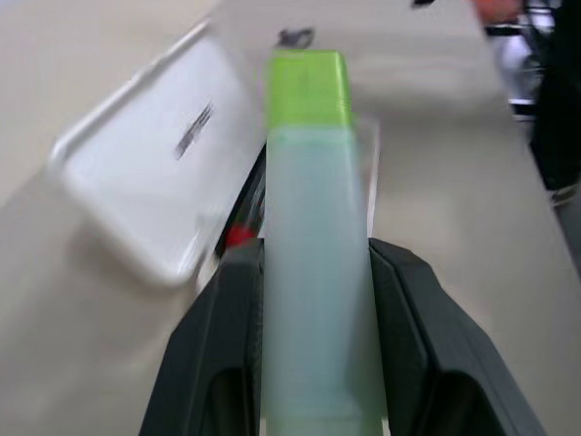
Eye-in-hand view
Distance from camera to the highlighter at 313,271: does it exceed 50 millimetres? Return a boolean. true
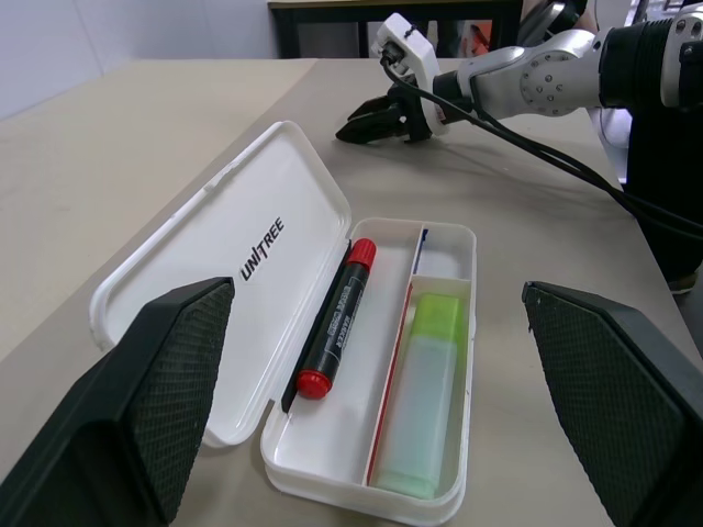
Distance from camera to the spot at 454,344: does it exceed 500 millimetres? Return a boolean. false
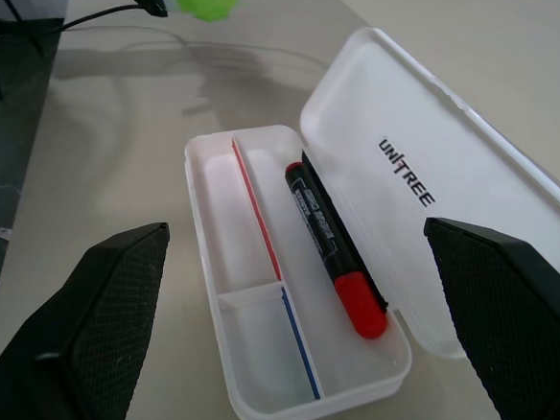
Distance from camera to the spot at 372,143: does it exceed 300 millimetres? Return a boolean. false
